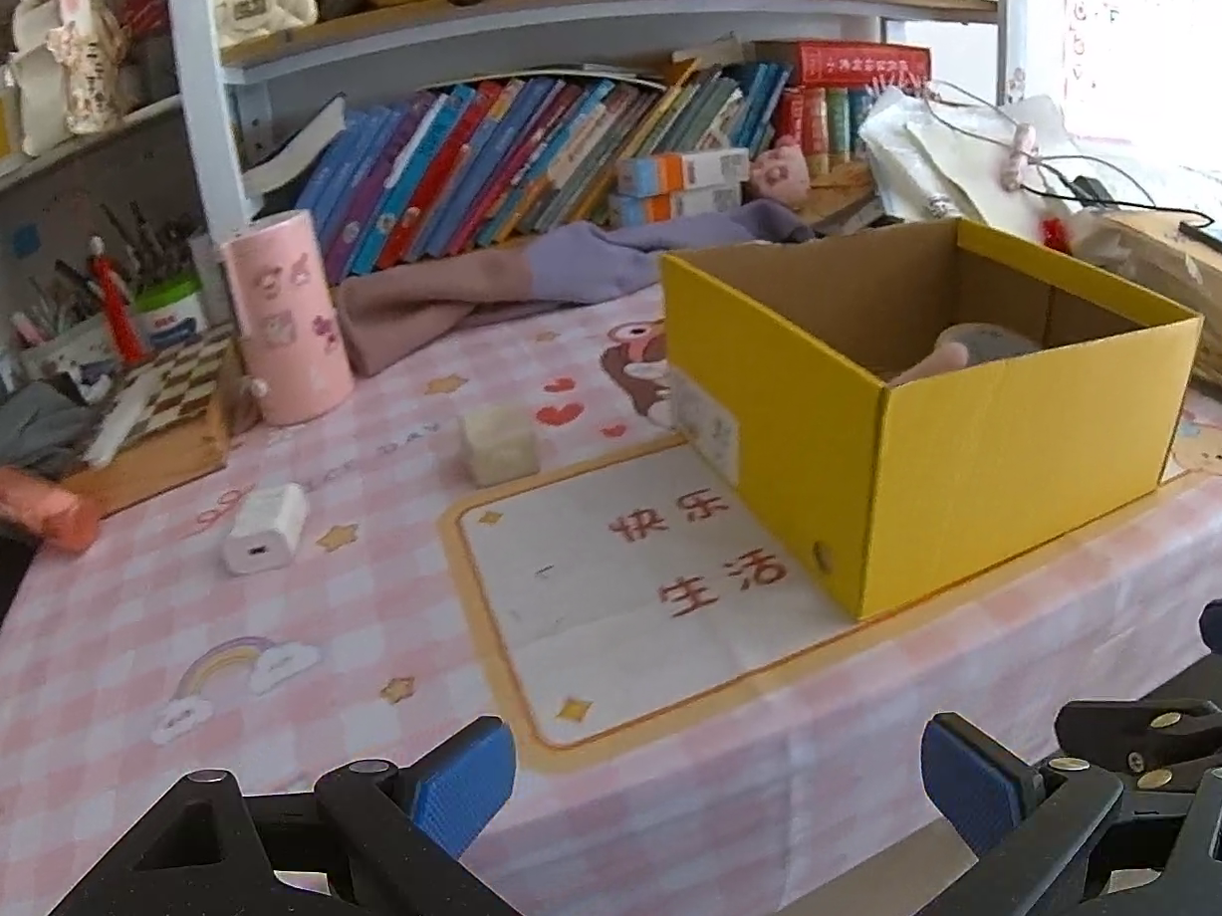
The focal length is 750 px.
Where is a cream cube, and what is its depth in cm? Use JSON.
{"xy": [497, 446], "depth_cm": 41.4}
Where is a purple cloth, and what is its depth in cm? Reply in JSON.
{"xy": [559, 277], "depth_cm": 64.1}
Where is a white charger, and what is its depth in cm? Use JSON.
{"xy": [263, 529], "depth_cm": 35.7}
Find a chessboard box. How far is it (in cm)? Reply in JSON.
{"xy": [158, 416], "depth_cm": 45.0}
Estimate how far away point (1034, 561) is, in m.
0.35
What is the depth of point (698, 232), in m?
0.73
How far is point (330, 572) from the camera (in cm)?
36.5
